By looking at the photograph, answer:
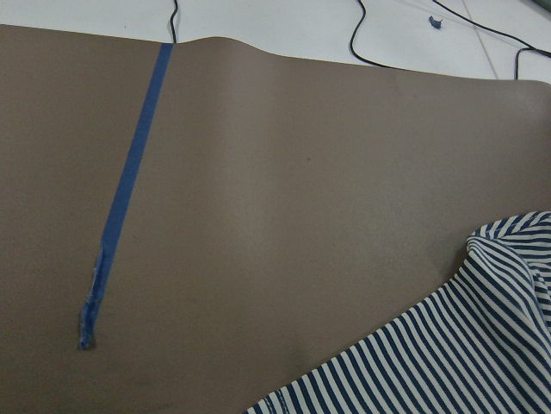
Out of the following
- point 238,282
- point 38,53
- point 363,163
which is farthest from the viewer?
point 38,53

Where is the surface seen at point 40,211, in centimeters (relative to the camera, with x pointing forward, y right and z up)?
(24.3, -14.3, -0.1)

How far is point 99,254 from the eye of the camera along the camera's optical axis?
0.231 meters

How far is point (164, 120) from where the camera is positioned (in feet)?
0.967

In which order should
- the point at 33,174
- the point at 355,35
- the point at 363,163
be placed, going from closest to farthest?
the point at 33,174, the point at 363,163, the point at 355,35

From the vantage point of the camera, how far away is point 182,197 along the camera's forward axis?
0.852 feet

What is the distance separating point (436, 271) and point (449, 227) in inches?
1.47

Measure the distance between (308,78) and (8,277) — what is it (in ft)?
0.853

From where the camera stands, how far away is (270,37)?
1.784ft

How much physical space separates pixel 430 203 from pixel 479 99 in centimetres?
13.5

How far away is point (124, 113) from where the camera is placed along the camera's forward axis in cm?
29.4

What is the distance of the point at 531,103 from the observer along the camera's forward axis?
35.7 centimetres

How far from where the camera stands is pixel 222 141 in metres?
0.290

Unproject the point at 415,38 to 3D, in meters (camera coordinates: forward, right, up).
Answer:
(0.585, 0.204, 0.250)

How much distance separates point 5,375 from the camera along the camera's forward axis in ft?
0.630

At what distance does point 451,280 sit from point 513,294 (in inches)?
1.36

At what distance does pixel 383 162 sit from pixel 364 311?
11.8 centimetres

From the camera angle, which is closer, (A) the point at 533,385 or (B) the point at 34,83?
(A) the point at 533,385

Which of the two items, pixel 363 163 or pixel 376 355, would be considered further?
pixel 363 163

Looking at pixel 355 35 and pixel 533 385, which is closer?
pixel 533 385

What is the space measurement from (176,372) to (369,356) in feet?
0.334

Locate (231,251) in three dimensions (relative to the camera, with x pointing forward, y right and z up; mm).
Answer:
(243, -27, -25)

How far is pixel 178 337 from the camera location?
0.211 m
